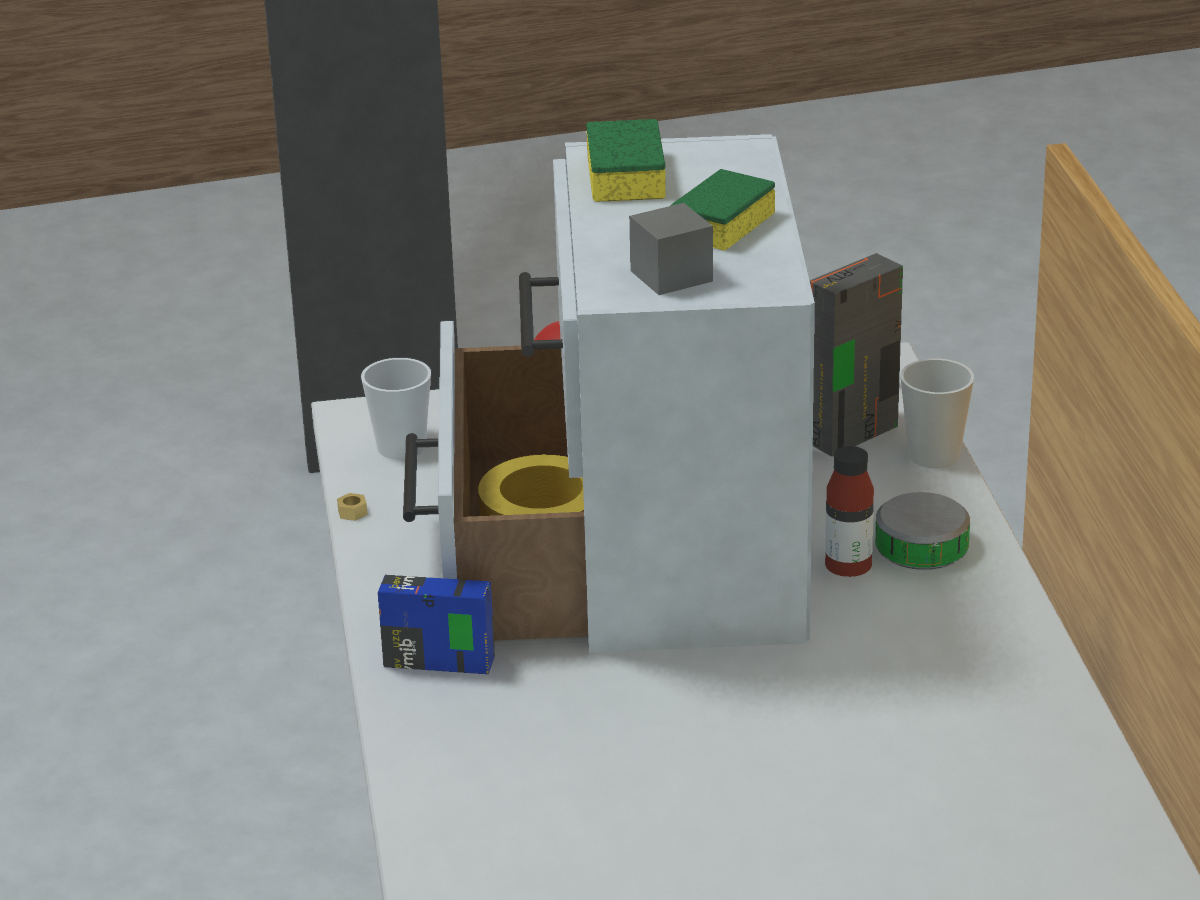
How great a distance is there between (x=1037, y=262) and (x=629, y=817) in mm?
2896

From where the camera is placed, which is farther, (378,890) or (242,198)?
(242,198)

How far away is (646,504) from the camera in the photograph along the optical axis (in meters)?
2.344

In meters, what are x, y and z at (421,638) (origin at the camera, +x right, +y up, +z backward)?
(-0.152, -0.161, -2.384)

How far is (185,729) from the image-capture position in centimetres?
380.2

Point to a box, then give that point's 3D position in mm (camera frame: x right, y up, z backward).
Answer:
(856,352), at (244, 93, -2655)

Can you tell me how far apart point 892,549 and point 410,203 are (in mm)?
1804

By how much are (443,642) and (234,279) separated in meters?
2.679

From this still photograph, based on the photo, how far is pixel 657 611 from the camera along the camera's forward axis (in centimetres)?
239.9

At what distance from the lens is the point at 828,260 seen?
16.316 feet

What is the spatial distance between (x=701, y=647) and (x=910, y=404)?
37.0 cm

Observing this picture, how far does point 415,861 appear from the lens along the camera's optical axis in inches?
85.73

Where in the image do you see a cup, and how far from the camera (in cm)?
(935, 410), 262.8 cm

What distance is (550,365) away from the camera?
8.639 feet

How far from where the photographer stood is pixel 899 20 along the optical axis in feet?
18.221

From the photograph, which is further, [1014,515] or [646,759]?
[1014,515]

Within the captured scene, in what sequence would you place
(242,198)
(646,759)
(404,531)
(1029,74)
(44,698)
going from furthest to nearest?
(1029,74) → (242,198) → (44,698) → (404,531) → (646,759)

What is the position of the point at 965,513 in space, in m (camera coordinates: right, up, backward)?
(0.331, -0.058, -2.532)

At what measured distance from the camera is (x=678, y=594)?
2.391 metres
